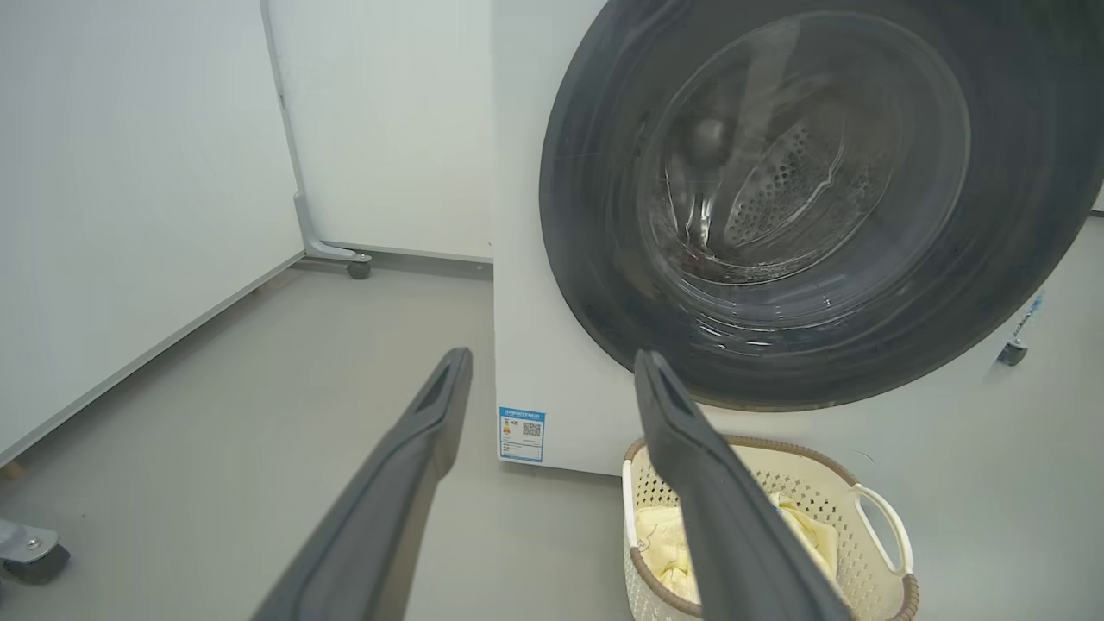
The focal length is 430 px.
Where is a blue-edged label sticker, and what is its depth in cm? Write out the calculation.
Pixel: (519, 421)
Endpoints: (499, 433), (544, 436)
Apparent size = sqrt((544 - 499)**2 + (436 - 433)**2) = 45 px
Physical size ~ 6.4 cm
Distance from the camera = focal length * physical size / apparent size = 430 * 6.4 / 45 = 61.2 cm
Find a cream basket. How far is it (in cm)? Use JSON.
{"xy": [791, 468], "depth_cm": 54.5}
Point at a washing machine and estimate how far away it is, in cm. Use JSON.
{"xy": [799, 171], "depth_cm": 43.3}
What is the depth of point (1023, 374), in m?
0.936
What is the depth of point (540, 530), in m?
0.574
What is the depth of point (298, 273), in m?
1.198
